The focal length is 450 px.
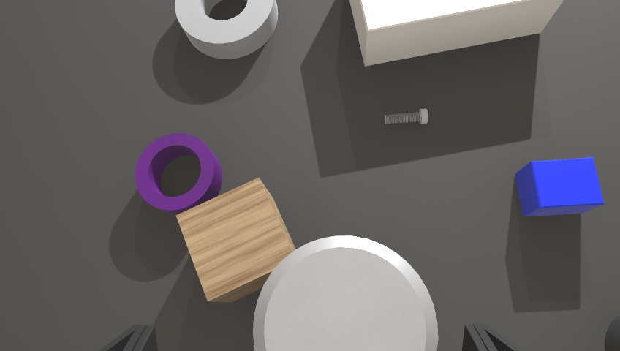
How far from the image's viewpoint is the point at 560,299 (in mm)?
248

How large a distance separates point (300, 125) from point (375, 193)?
6.5 centimetres

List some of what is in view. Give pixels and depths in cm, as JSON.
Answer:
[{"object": "cube", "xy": [235, 240], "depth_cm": 22.4}, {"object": "can", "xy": [344, 300], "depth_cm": 12.7}, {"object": "bolt", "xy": [408, 117], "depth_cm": 27.6}, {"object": "block", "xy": [558, 187], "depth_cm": 23.9}]

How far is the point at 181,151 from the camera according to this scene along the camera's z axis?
282mm

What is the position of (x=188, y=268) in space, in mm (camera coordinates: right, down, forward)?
(-72, 56, 268)

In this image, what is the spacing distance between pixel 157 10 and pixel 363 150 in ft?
0.590

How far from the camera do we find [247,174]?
282mm

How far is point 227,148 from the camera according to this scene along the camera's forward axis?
0.288 metres

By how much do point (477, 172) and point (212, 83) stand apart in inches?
7.04

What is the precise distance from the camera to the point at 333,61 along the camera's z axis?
29.9cm

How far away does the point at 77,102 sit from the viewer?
30.6 cm

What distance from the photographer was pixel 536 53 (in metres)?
0.289

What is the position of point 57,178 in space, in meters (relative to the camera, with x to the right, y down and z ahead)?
(-0.163, 0.002, 0.291)

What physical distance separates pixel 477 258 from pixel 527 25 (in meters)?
0.149

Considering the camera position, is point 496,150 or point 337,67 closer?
point 496,150

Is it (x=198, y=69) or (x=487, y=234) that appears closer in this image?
(x=487, y=234)

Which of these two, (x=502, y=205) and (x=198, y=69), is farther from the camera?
(x=198, y=69)

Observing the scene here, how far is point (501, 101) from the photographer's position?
0.282 metres
